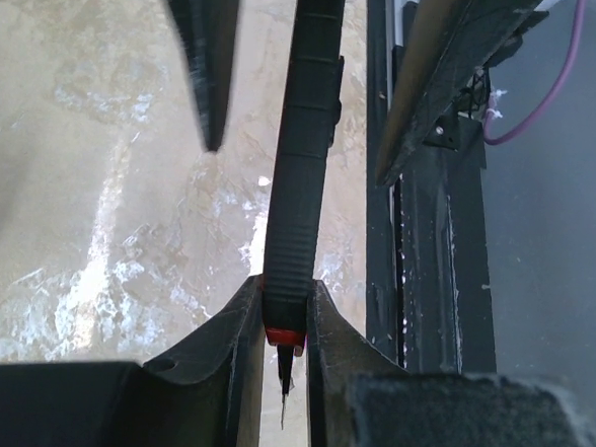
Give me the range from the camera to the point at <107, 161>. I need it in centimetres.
About 32.7 cm.
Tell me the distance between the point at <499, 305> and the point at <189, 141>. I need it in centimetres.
About 36.5 cm.
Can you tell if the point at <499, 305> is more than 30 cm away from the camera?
Yes.
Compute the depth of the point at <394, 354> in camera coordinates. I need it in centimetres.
About 38.0 cm.
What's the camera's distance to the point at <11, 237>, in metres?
About 0.289 m.
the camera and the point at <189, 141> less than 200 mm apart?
No.
